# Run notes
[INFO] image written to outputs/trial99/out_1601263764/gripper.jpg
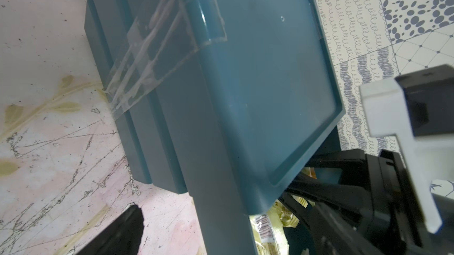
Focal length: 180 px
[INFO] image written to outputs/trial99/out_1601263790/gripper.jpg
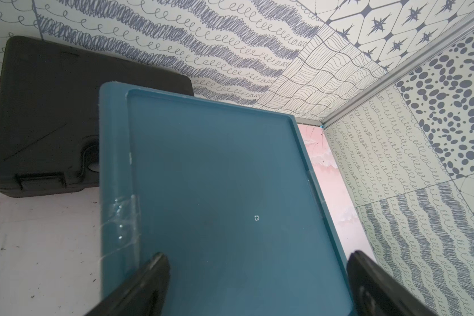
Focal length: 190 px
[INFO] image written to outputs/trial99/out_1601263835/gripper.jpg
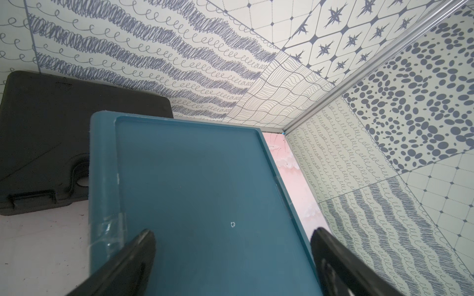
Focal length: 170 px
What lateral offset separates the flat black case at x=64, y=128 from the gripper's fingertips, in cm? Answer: 24.5cm left
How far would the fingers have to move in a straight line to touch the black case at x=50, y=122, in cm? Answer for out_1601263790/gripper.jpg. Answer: 29.1cm
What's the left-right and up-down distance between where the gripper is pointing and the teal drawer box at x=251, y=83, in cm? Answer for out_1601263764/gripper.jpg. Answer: 1.4cm right, then 5.6cm up
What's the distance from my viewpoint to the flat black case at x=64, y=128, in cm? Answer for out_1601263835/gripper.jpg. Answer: 24.1cm
